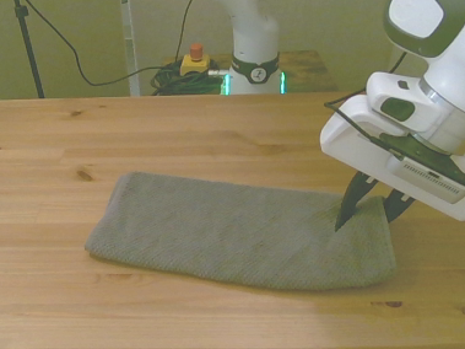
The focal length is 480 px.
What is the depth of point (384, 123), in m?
0.523
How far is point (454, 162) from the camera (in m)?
0.532
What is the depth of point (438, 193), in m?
0.553
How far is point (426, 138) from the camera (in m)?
0.505
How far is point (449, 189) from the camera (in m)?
0.548
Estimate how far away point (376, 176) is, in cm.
57.2
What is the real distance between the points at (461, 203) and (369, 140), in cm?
12.8
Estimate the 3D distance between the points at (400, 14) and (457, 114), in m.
0.124
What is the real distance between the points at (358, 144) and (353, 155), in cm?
1.5
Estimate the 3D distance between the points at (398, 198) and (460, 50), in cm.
18.9
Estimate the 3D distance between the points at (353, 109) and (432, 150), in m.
0.092
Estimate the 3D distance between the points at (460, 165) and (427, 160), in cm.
3.3
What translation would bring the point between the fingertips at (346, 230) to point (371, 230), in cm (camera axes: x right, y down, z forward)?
2.3, -0.5, -2.3
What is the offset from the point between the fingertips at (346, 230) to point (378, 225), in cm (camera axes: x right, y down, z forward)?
3.0, -1.2, -2.9
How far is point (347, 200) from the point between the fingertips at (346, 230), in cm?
5.5
